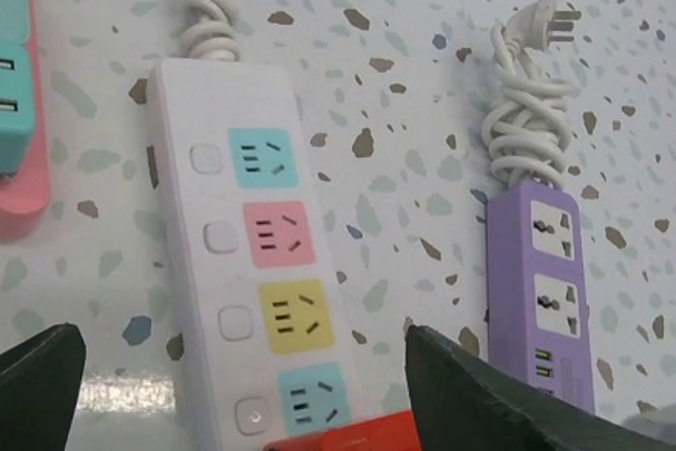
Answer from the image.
A list sorted from nearest to farthest from the camera puts the white power strip at (267, 360) before the plug at (537, 25). Is that order wrong or correct?
Answer:
correct
Which way would a fan aimed from the plug at (537, 25) at the white power strip at (267, 360) push the air, left or right as seen by the camera?
Answer:
left
Cutting a taut straight cable from the camera to each object, which object, the white power strip at (267, 360) or the plug at (537, 25), gets the longer cable?
Answer:
the plug
Drawing a vertical line through the plug at (537, 25), how many of the white power strip at (267, 360) and the plug at (537, 25) lie strictly to its left in the picture: none or one?
Answer:
one
